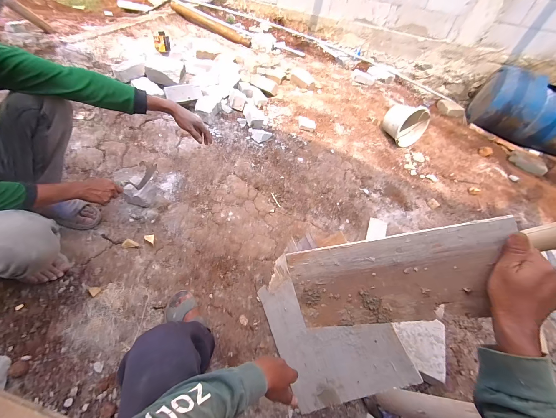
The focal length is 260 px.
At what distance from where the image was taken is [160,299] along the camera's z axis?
87.2 cm

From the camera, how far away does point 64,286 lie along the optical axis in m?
0.860

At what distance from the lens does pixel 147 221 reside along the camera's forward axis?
1.065 metres

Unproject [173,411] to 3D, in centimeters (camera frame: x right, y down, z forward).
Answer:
(-13.4, 26.1, 32.9)

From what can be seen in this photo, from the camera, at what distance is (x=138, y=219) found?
1.064 meters

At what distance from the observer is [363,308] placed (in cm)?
42.6

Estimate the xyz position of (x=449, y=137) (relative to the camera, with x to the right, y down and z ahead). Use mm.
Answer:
(1430, -596, 2126)

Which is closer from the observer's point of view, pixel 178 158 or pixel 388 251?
pixel 388 251

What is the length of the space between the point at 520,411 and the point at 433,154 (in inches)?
75.18

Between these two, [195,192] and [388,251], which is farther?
[195,192]

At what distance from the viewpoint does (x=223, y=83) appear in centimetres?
167.9

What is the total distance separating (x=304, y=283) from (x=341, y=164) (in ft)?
3.906

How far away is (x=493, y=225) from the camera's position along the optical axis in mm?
342

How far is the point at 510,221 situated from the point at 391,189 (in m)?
1.259

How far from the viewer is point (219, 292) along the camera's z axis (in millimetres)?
938

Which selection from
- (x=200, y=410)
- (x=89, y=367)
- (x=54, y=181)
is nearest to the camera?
(x=200, y=410)

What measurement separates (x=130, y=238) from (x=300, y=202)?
77.4cm

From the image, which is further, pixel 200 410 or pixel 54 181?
pixel 54 181

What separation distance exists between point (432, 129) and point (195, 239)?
6.850 feet

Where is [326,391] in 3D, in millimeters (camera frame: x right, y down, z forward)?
(135, 505, 708)

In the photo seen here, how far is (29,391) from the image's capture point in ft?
2.271

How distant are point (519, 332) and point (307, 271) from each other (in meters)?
0.279

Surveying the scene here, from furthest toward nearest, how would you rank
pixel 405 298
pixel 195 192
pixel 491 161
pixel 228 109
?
pixel 491 161 > pixel 228 109 > pixel 195 192 > pixel 405 298
